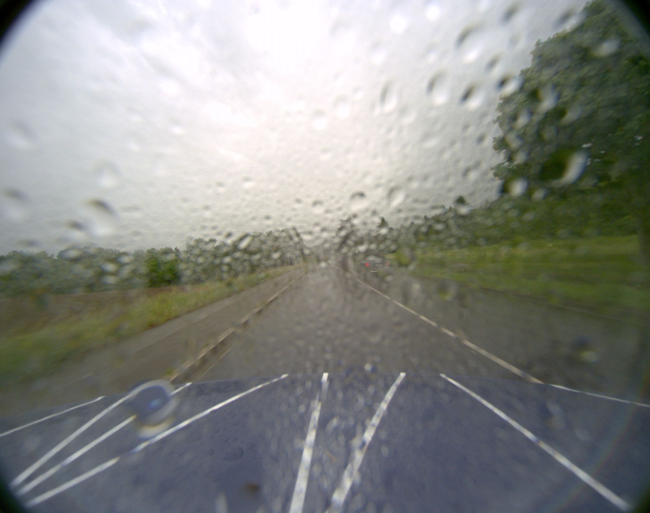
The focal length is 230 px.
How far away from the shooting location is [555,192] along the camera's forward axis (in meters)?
12.3

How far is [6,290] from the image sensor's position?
69.2m

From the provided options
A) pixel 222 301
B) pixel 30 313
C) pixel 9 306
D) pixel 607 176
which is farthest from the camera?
pixel 9 306

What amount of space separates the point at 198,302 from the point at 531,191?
17.0 meters

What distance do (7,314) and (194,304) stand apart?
2013 inches

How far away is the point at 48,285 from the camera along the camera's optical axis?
68890 mm

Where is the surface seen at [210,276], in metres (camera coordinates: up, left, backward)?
(-5.07, 32.80, -64.68)

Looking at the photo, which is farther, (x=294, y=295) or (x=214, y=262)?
(x=214, y=262)

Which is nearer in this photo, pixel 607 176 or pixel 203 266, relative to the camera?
pixel 607 176

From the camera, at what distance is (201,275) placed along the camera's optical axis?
63939 mm

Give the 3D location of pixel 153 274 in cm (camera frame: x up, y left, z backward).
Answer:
(-449, 5086, -6736)

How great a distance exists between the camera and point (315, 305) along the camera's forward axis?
7757 mm

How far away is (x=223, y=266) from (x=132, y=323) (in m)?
51.8

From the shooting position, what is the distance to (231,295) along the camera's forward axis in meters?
9.60

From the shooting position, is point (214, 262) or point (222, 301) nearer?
point (222, 301)

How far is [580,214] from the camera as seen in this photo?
47896mm

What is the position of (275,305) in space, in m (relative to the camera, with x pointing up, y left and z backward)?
(-1.67, 1.80, -8.13)

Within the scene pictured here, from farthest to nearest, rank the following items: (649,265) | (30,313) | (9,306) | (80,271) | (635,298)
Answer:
(80,271) > (9,306) > (30,313) > (649,265) > (635,298)

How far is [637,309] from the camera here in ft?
16.3

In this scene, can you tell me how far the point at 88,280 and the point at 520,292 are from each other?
317 feet

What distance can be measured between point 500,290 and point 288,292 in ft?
29.0

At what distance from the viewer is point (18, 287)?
69.2m

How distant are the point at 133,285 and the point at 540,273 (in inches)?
3415
